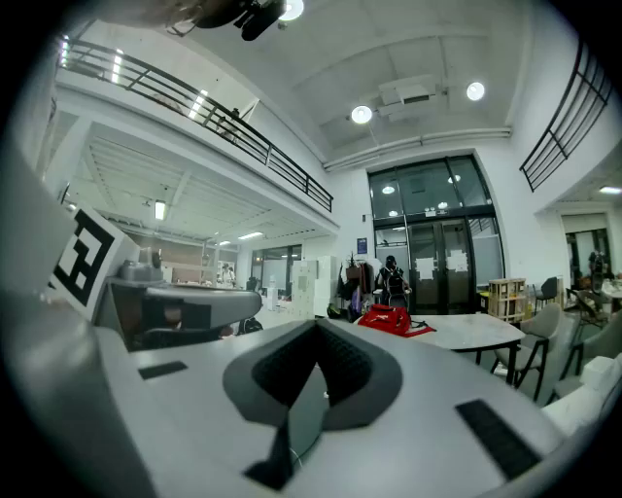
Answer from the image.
Query: Which is closest to the camera between the point at (440, 180) and the red bag seen at (391, 320)? Tell me briefly.
Result: The red bag seen at (391, 320) is nearer the lens.
Query: Which is closest to the camera between the point at (198, 184) and the point at (440, 249)? Tell me briefly.
Result: The point at (198, 184) is nearer the lens.
Query: Which is closest to the camera between the point at (259, 234) and the point at (425, 290)? Tell me briefly.
Result: The point at (425, 290) is nearer the lens.
Query: How far is the point at (435, 138) from where the picture was taken? Tell me briefly.
Result: 2.81 metres from the camera.
Query: At what distance from the camera does the point at (290, 313) appear? Tell me briefly.
Result: It's roughly 4.29 metres from the lens.
Query: What is the direct line distance between the red bag seen at (391, 320) and the point at (198, 184)? Tell me briefly.
Result: Somewhere around 3.53 metres.
Query: In three-dimensional space, how far apart are the point at (259, 234) and the point at (440, 249)? Tell me briefly.
Result: Around 4.86 metres.
